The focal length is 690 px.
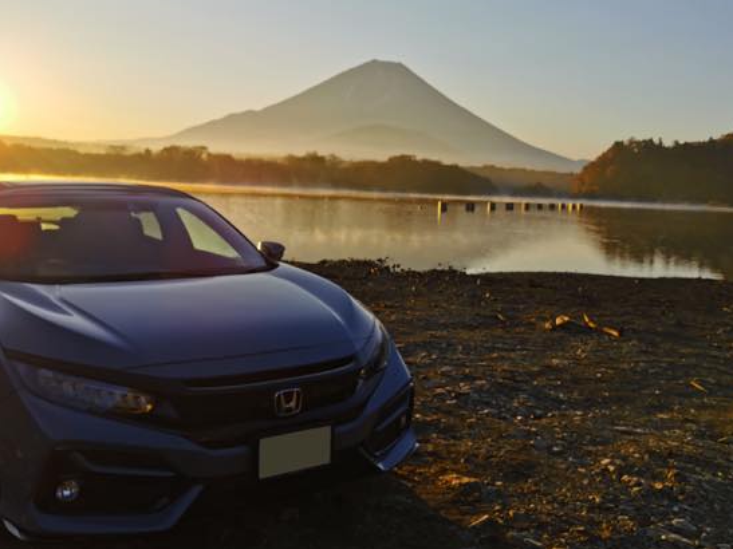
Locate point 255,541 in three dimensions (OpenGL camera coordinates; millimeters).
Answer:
(-567, -1359, -3579)

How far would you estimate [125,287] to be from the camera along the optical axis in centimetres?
358

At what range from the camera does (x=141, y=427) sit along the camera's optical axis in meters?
2.80

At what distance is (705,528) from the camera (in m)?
4.04

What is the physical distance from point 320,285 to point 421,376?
3.25 metres

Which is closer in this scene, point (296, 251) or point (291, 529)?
point (291, 529)

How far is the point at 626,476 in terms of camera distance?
15.3ft

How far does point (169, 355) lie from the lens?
9.40 feet

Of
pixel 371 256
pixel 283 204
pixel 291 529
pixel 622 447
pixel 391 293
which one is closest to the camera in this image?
pixel 291 529

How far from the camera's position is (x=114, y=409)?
2.81m

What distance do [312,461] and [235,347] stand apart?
1.98 ft

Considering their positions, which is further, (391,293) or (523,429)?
(391,293)

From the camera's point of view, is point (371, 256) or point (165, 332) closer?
point (165, 332)

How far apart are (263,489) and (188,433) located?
40 cm

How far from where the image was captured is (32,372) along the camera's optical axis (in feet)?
9.51

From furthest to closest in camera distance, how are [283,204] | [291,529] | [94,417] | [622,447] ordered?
[283,204] > [622,447] > [291,529] > [94,417]

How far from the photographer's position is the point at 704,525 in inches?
160

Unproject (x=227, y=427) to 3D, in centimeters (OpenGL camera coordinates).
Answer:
(-57, -63, -287)

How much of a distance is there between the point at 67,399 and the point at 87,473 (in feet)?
1.00

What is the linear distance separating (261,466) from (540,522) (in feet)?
6.17

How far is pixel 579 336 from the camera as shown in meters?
9.55

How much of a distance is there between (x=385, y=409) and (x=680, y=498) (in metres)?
2.23

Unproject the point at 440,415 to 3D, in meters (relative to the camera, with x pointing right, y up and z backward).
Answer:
(0.61, -1.17, -5.78)
